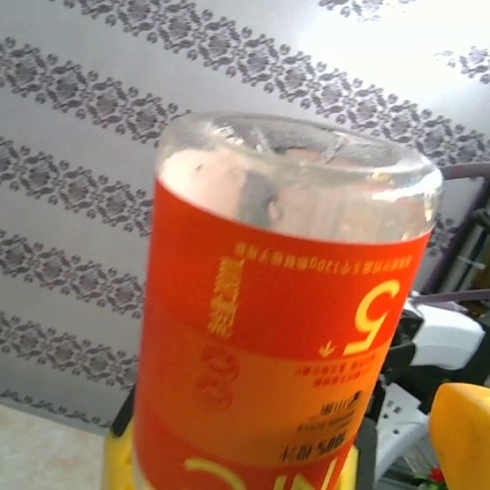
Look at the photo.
**Question:** L/R offset to the orange-capped bottle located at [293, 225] from the tips? Tell me briefly.
**Answer:** Maybe 13 mm to the right.

**Question:** To line the hand up with the orange label, how far left or right, and how far up or down? Tell me briefly.
**Answer:** It needs 11 mm to the right and 24 mm up.

